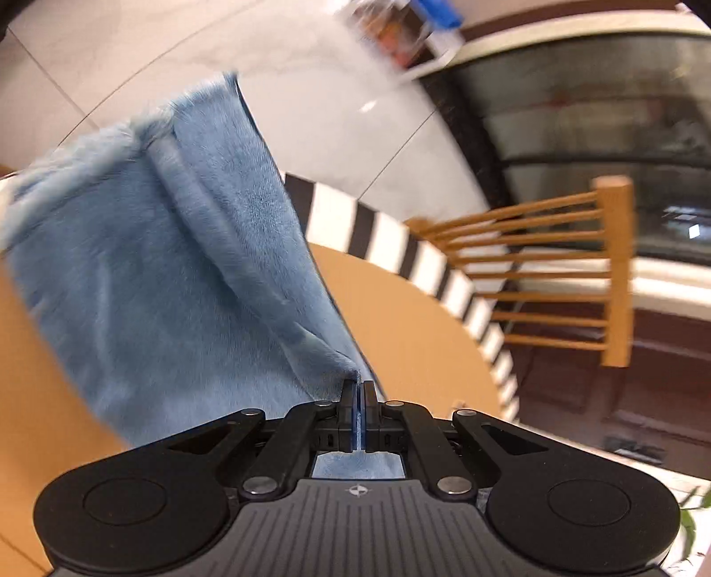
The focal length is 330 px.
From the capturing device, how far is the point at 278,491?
60mm

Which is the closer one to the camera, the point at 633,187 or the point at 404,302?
the point at 404,302

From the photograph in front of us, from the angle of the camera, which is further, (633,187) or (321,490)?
(633,187)

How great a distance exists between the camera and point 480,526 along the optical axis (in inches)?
1.93

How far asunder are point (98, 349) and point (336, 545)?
0.477 ft

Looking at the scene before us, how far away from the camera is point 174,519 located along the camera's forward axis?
0.151ft

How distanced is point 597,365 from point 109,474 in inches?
73.74

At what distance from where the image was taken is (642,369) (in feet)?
3.959

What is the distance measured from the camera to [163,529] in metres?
0.043

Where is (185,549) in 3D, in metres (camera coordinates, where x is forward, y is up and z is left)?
(0.041, -0.044, 0.031)

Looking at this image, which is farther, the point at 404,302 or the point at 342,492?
the point at 404,302

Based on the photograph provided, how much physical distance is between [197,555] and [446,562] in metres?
0.044

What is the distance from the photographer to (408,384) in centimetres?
27.9

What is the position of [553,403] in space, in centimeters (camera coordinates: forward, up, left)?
(142.7, -50.0, -96.9)

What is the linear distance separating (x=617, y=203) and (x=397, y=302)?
0.343 meters

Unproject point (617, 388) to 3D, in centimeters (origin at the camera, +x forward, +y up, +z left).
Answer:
(125.6, -41.8, -127.6)

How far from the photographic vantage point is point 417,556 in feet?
0.146

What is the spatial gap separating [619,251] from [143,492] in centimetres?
56.3

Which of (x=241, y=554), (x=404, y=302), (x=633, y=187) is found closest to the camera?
(x=241, y=554)

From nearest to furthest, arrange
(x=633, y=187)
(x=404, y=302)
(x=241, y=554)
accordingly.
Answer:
(x=241, y=554) < (x=404, y=302) < (x=633, y=187)

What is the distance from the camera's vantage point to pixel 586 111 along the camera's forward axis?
1.017 metres

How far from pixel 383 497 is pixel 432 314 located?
239 millimetres

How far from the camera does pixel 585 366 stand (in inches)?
56.14
